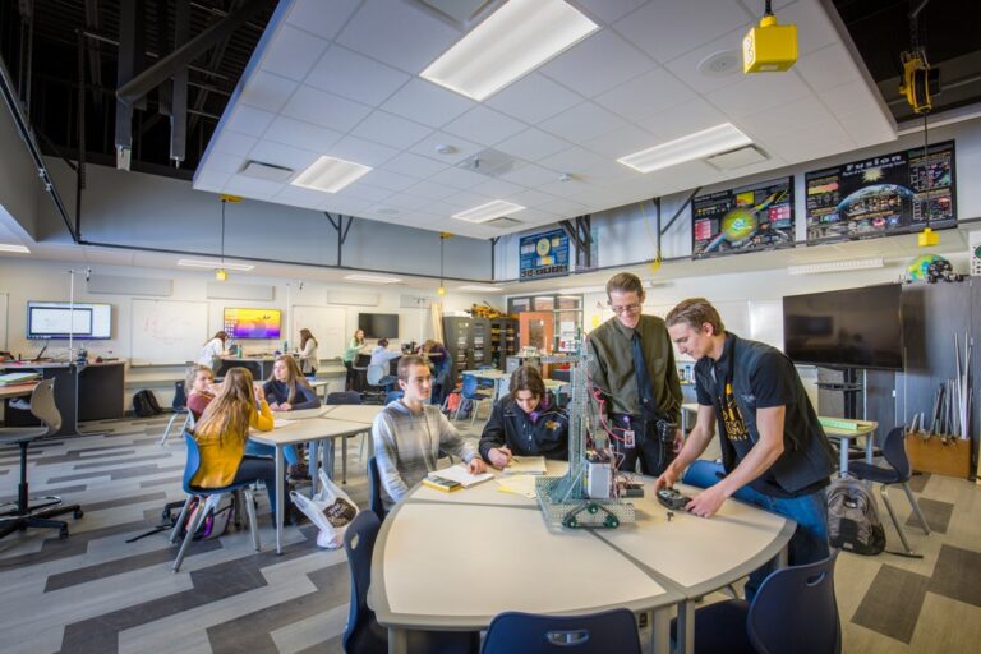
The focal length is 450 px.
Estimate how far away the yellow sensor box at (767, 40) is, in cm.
170.2
